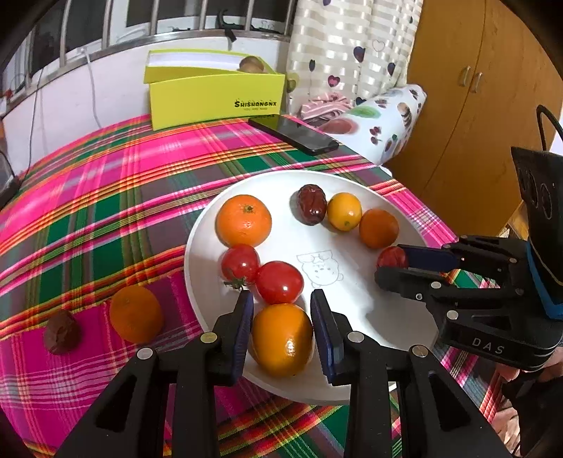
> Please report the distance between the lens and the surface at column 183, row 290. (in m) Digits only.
0.138
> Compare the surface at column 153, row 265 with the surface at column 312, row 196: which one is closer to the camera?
surface at column 153, row 265
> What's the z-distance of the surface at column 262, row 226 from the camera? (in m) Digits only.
0.148
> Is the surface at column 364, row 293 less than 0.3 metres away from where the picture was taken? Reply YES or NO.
YES
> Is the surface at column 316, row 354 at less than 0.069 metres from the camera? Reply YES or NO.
NO
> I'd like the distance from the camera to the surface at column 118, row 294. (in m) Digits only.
0.099
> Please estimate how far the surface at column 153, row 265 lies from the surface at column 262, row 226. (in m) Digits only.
0.090
